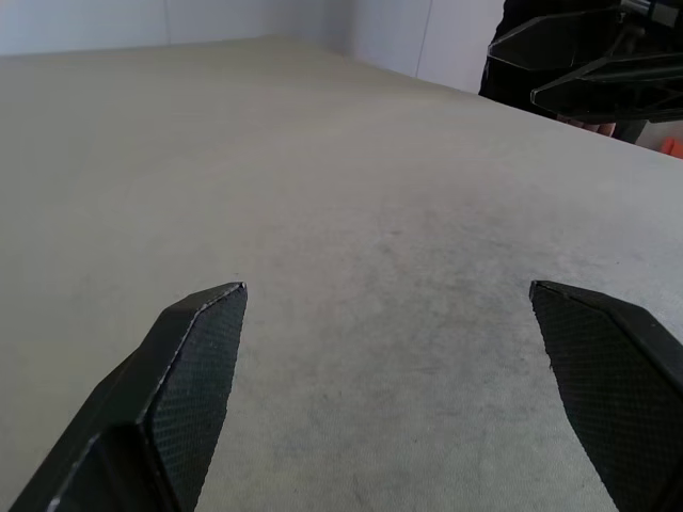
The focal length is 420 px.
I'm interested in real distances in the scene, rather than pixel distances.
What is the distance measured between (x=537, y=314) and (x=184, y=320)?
0.265 feet

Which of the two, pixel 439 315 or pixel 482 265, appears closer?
pixel 439 315

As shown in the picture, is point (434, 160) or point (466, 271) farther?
point (434, 160)

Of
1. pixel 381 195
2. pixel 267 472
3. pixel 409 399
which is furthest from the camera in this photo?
pixel 381 195

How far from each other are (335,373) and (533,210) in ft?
0.756

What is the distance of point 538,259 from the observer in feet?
0.890

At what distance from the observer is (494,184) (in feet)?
1.194

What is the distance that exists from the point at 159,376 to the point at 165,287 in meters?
0.161

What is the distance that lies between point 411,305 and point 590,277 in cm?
12.5

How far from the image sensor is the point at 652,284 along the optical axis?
0.859 feet

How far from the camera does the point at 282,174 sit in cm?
33.3

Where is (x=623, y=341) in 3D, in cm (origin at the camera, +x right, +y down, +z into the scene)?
(4.7, 1.4, 6.9)

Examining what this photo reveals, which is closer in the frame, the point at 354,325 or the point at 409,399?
the point at 409,399

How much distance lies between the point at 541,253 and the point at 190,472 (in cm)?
26.5

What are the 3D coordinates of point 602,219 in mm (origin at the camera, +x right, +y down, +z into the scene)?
(205, -31, 332)

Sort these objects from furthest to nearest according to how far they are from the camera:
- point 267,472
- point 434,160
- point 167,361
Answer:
1. point 434,160
2. point 267,472
3. point 167,361

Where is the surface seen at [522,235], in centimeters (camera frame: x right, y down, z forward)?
(12.5, -1.6, 29.5)

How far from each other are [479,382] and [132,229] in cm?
21.1

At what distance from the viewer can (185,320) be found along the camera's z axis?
7.6 centimetres

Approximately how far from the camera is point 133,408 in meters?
0.059

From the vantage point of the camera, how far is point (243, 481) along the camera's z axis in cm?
13.9

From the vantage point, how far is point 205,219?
26.7cm

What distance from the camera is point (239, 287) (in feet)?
0.326
